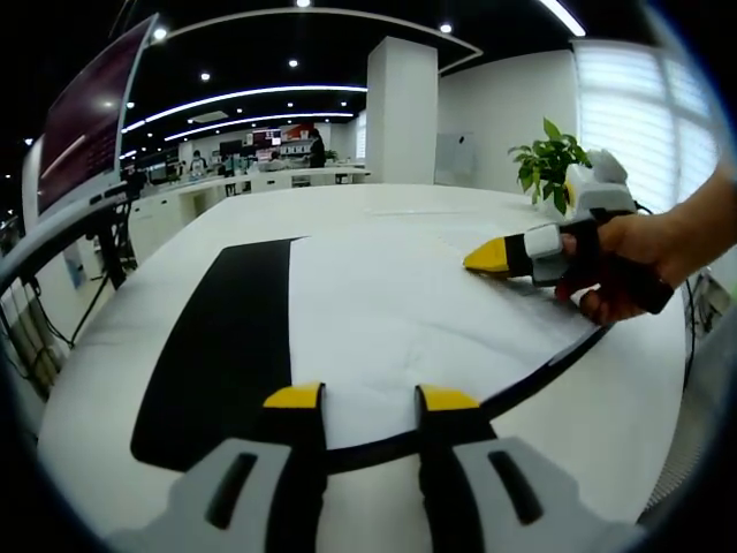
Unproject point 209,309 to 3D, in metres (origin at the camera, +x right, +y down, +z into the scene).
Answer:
(-0.146, 0.030, 0.182)

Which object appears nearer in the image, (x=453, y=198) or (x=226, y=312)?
(x=226, y=312)

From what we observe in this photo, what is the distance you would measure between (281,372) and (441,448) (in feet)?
0.347

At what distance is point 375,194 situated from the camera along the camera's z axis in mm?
745

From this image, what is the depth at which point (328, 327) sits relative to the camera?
0.168 m

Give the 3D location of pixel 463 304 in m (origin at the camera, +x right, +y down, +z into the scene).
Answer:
(0.075, 0.023, 0.187)

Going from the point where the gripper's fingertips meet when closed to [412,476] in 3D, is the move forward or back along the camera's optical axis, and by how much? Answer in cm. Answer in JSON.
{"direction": "back", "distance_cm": 3.7}

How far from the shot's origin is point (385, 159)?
2.564 metres

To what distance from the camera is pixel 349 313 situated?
0.182m

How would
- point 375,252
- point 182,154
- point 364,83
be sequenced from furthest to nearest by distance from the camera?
point 182,154, point 364,83, point 375,252

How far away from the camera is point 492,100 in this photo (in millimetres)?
2288

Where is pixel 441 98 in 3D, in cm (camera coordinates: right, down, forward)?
(118.9, -300.8, 316.6)

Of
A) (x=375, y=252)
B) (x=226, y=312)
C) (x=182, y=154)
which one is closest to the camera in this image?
(x=226, y=312)

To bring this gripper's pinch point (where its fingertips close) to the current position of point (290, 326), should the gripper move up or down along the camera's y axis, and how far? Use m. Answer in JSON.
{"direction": "up", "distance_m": 0.022}

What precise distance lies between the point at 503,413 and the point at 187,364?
0.202 meters

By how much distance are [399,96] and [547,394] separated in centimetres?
305.4

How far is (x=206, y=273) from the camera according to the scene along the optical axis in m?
0.244

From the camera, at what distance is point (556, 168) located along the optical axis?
59.0cm

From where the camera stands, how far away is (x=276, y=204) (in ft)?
2.037

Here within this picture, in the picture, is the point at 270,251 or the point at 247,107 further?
the point at 247,107

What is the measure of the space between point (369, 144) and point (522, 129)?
1.949 m

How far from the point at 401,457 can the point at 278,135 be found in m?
5.368

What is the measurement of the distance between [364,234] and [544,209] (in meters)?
0.788

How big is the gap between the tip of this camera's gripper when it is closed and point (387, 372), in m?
0.017

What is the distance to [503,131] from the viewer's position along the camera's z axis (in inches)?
89.73

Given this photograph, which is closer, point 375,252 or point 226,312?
point 226,312

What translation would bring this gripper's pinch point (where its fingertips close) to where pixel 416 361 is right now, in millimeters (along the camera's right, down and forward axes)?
(24, -8, 22)
